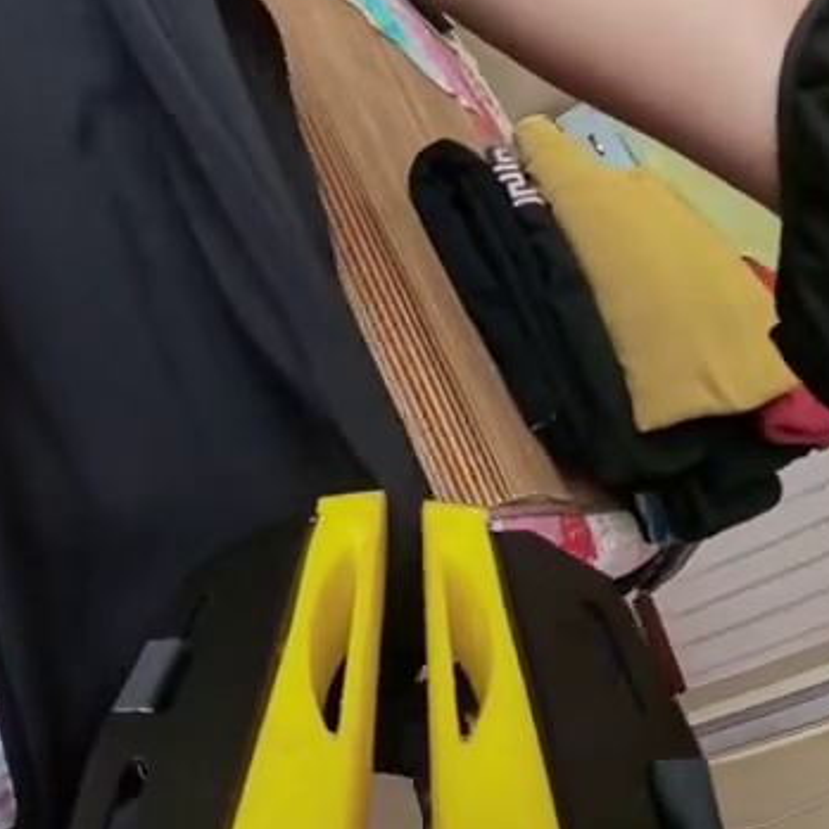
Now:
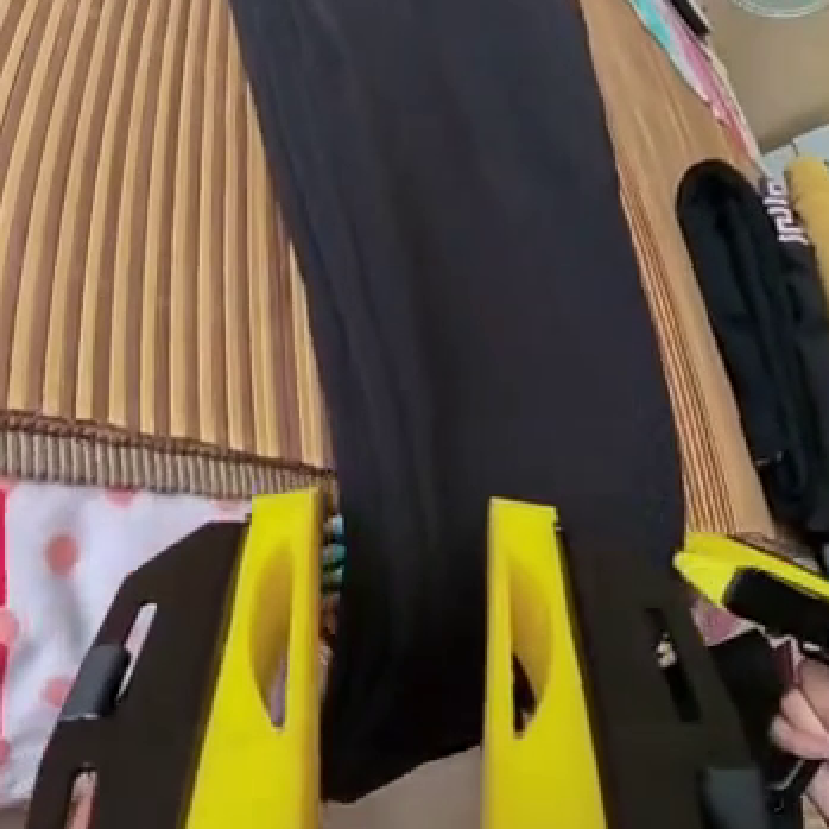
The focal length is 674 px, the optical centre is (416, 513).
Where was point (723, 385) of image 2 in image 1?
[481, 359]
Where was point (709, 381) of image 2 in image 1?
[462, 357]
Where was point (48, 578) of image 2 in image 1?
out of view
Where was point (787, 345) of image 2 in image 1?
[540, 306]
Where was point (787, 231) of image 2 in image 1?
[521, 195]
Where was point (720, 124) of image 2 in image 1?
[468, 111]
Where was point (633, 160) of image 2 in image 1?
[355, 157]
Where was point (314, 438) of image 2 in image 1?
out of view
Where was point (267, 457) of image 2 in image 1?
out of view
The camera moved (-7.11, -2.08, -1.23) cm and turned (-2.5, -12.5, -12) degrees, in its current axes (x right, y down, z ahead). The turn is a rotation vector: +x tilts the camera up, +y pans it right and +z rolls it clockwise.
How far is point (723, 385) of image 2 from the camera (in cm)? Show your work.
Match in image 1: (481, 359)
Lens distortion: too large to triangulate
Depth ≈ 62.1 cm
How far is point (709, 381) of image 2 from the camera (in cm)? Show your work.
Match in image 1: (462, 357)
Lens distortion: too large to triangulate
Depth ≈ 58.7 cm
